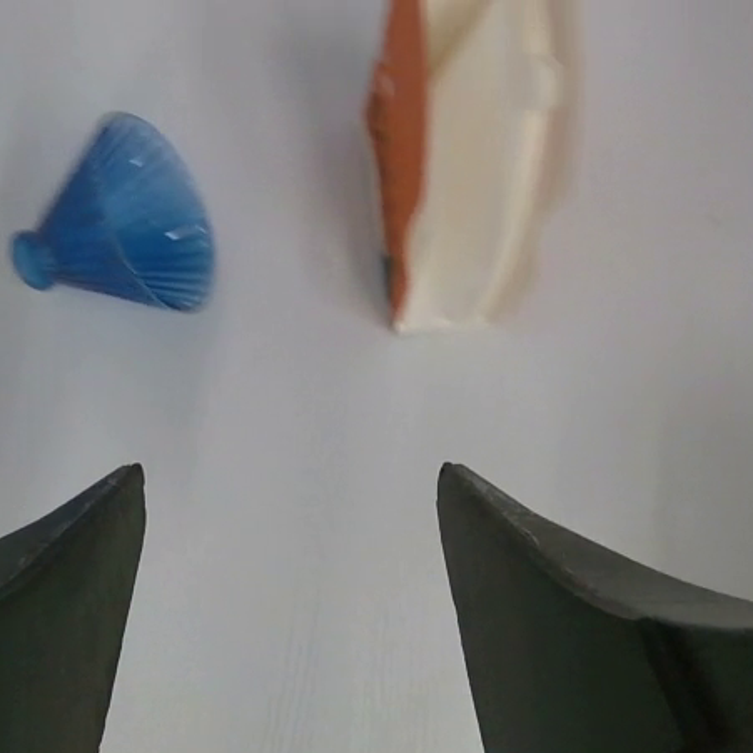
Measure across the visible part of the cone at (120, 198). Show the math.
True span: about 8.4 cm
Edges: (107, 292), (133, 116)
Span in pixels = sqrt((133 - 107)^2 + (292 - 116)^2) = 178 px
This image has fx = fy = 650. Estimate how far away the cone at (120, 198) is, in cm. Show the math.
Depth = focal length * true span / span in pixels = 650 * 8.4 / 178 = 30.7 cm
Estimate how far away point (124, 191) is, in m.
0.288
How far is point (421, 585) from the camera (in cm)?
32.3
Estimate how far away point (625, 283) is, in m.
0.343
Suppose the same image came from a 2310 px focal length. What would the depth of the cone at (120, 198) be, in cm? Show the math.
Depth = focal length * true span / span in pixels = 2310 * 8.4 / 178 = 109.0 cm
